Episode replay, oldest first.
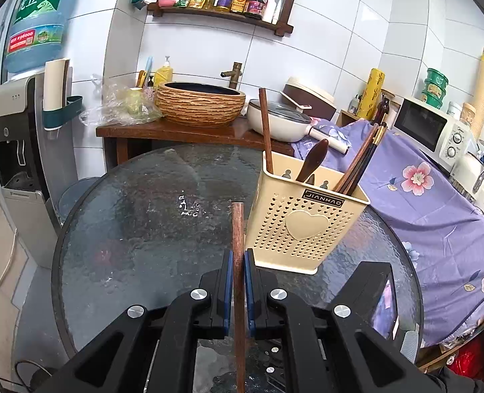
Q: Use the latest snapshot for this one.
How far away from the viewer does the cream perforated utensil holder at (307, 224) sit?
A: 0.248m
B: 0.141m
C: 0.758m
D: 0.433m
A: A
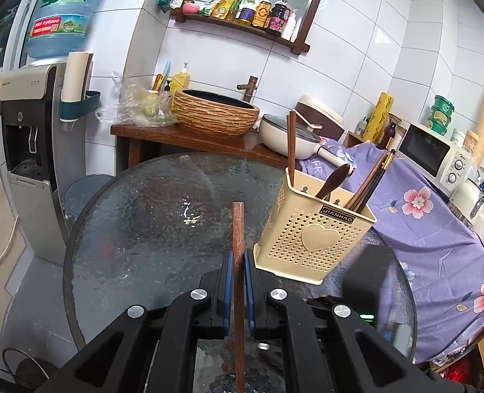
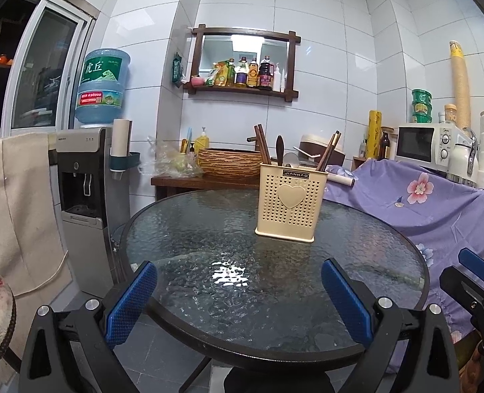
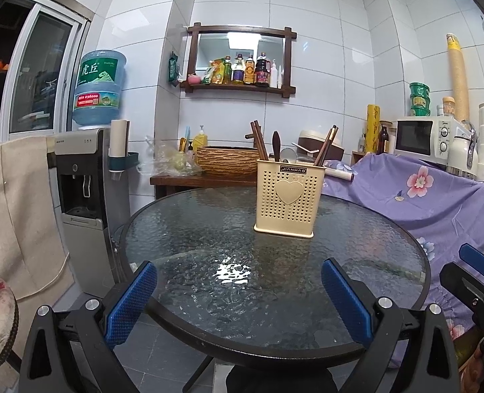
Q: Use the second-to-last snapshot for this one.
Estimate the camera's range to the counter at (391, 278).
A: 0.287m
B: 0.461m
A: A
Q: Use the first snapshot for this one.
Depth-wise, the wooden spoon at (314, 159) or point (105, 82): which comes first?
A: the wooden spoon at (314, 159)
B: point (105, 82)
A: A
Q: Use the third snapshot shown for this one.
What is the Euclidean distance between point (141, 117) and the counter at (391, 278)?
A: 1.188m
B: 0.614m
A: A
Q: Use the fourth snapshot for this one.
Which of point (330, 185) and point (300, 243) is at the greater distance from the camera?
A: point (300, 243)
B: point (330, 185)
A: B
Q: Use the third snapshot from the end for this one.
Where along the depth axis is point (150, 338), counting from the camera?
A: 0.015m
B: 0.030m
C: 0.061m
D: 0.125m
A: C
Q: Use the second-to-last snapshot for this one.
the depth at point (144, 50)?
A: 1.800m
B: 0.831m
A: B
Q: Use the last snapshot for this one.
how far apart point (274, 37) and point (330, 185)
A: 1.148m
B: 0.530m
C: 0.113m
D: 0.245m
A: A
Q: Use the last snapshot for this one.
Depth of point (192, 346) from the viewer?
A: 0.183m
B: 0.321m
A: A
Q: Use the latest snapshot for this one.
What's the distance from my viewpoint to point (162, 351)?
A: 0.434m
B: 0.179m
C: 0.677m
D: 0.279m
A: C
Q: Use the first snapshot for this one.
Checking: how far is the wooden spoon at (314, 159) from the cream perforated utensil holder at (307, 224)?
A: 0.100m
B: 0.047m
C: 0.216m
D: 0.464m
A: A
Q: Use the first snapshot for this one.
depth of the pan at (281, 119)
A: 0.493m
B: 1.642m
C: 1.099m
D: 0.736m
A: D
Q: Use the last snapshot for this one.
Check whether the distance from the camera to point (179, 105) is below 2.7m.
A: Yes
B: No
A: A
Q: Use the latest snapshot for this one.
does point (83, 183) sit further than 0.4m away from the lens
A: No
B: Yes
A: B
